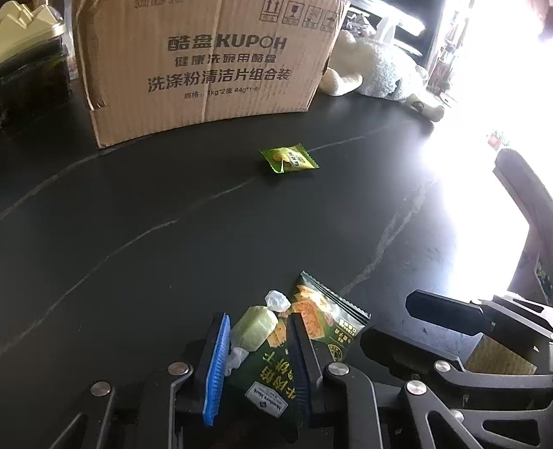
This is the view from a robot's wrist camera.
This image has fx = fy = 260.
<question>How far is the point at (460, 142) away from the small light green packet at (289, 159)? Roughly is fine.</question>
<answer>19 inches</answer>
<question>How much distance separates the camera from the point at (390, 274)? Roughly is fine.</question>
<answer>7 inches</answer>
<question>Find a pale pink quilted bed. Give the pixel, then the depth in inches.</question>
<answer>not in this picture</answer>
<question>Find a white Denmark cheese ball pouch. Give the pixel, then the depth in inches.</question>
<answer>not visible</answer>
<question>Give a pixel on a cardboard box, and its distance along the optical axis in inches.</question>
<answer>(201, 55), 7 inches</answer>
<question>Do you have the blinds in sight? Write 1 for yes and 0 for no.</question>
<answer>0</answer>
